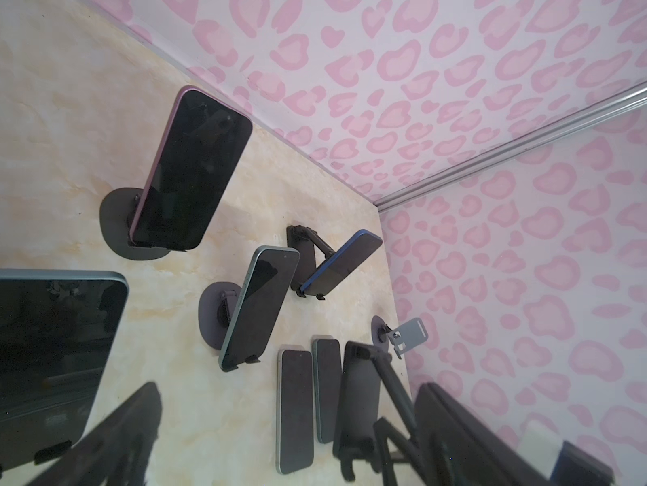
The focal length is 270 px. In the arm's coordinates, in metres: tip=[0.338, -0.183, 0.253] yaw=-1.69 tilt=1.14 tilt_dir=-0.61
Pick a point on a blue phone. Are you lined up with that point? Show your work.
Blue phone: pixel (343, 262)
Spot straight below the gripper: (88, 394)
Gap right in the picture ≈ 0.278 m
Gap up in the picture ≈ 0.172 m
Picture right, in the arm's axes = (cos(yaw), sin(yaw)) = (cos(-1.69), sin(-1.69)) = (-0.119, -0.993)
Picture up, in the arm's axes = (-sin(yaw), cos(yaw)) = (0.993, -0.119)
Move = gap right × picture right + gap up × picture up = 0.278 × (-0.119, -0.993) + 0.172 × (0.993, -0.119) = (0.138, -0.297) m
New position = tip + move = (0.338, -0.183) + (0.138, -0.297) = (0.476, -0.480) m
Distance to move = √(0.138² + (-0.297)²) = 0.327 m
Lined up (within 0.02 m)? 0.327 ≥ 0.02, so no
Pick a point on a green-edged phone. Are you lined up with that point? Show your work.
Green-edged phone: pixel (254, 307)
Spot straight below the gripper: (88, 394)
Gap right in the picture ≈ 0.121 m
Gap up in the picture ≈ 0.082 m
Picture right, in the arm's axes = (cos(yaw), sin(yaw)) = (cos(-1.69), sin(-1.69)) = (-0.119, -0.993)
Picture up, in the arm's axes = (-sin(yaw), cos(yaw)) = (0.993, -0.119)
Move = gap right × picture right + gap up × picture up = 0.121 × (-0.119, -0.993) + 0.082 × (0.993, -0.119) = (0.067, -0.130) m
New position = tip + move = (0.338, -0.183) + (0.067, -0.130) = (0.405, -0.313) m
Distance to move = √(0.067² + (-0.130)²) = 0.146 m
Lined up (within 0.02 m)? 0.146 ≥ 0.02, so no
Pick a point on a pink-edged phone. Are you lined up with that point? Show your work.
Pink-edged phone: pixel (191, 172)
Spot straight below the gripper: (88, 394)
Gap right in the picture ≈ 0.005 m
Gap up in the picture ≈ 0.168 m
Picture right, in the arm's axes = (cos(yaw), sin(yaw)) = (cos(-1.69), sin(-1.69)) = (-0.119, -0.993)
Picture up, in the arm's axes = (-sin(yaw), cos(yaw)) = (0.993, -0.119)
Move = gap right × picture right + gap up × picture up = 0.005 × (-0.119, -0.993) + 0.168 × (0.993, -0.119) = (0.166, -0.025) m
New position = tip + move = (0.338, -0.183) + (0.166, -0.025) = (0.504, -0.208) m
Distance to move = √(0.166² + (-0.025)²) = 0.168 m
Lined up (within 0.02 m)? 0.168 ≥ 0.02, so no
